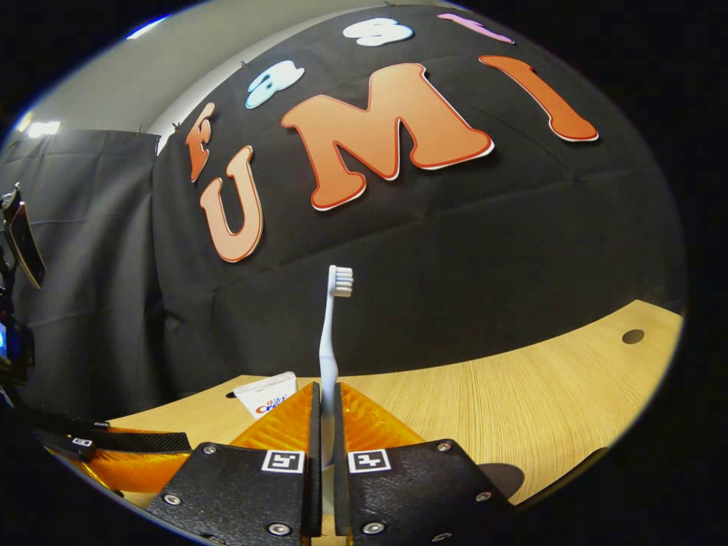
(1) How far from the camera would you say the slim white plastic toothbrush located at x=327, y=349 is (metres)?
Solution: 0.148 metres
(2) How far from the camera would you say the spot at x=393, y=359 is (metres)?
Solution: 0.420 metres
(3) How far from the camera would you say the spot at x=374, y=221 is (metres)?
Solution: 0.390 metres
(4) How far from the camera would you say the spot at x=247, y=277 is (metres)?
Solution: 0.521 metres
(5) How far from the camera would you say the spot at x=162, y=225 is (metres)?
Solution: 0.601 metres
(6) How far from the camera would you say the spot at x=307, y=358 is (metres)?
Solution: 0.495 metres
